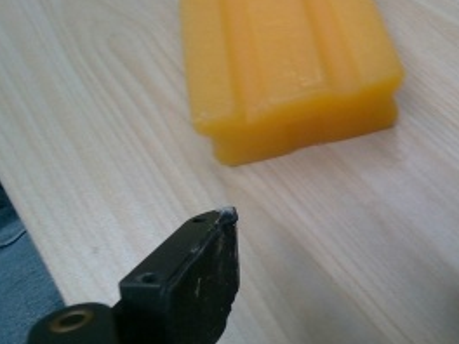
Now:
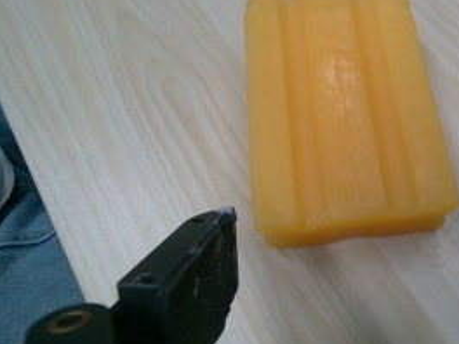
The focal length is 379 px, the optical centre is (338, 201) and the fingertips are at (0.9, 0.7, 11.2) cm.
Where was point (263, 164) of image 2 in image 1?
[198, 65]
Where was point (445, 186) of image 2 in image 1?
[384, 55]
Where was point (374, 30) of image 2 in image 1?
out of view
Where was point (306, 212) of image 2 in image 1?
[246, 104]
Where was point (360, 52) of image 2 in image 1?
out of view
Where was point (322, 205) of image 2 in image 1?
[261, 94]
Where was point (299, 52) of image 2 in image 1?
out of view
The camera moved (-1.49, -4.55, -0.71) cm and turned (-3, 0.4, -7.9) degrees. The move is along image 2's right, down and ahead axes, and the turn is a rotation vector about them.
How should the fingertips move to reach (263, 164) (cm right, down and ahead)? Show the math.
In image 1: (198, 65)
Lens distortion: small
Corrected for the turn = (198, 65) rotated by (3, -0.4, 7.9) degrees = (214, 23)
Parallax in y = 23 − 164 = -141 px
Pixels from centre = 23 − 201 = -178 px
Depth = (focal length × move down − pixels from centre × move ahead) / parallax = (379 × (-4.55) − (-178) × (-0.71)) / (-141) = (-1724.45 − 126.38) / (-141) = -1850.83 / (-141) = 13.1 cm
Right of the camera = (x − centre x) × depth / focal length = (263 − 338) × 13.1 / 379 = -2.6 cm
Down from the camera = (y − centre y) × depth / focal length = (164 − 201) × 13.1 / 379 = -1.3 cm
Offset = (right, down, depth) − fingertips = (-2.6, -1.3, 13.1) − (0.9, 0.7, 11.2) = (-3.5, -2.0, 1.9) cm
Between the fingers? no
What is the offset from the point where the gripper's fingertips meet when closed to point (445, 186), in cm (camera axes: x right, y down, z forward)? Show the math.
In image 1: (384, 55)
Lens distortion: small
Corrected for the turn = (384, 55) rotated by (3, -0.4, 7.9) degrees = (404, 40)
Parallax in y = 40 − 186 = -146 px
Pixels from centre = 40 − 201 = -161 px
Depth = (focal length × move down − pixels from centre × move ahead) / parallax = (379 × (-4.55) − (-161) × (-0.71)) / (-146) = (-1724.45 − 114.31) / (-146) = -1838.76 / (-146) = 12.6 cm
Right of the camera = (x − centre x) × depth / focal length = (445 − 338) × 12.6 / 379 = 3.6 cm
Down from the camera = (y − centre y) × depth / focal length = (186 − 201) × 12.6 / 379 = -0.5 cm
Offset = (right, down, depth) − fingertips = (3.6, -0.5, 12.6) − (0.9, 0.7, 11.2) = (2.7, -1.2, 1.4) cm
Between the fingers? no
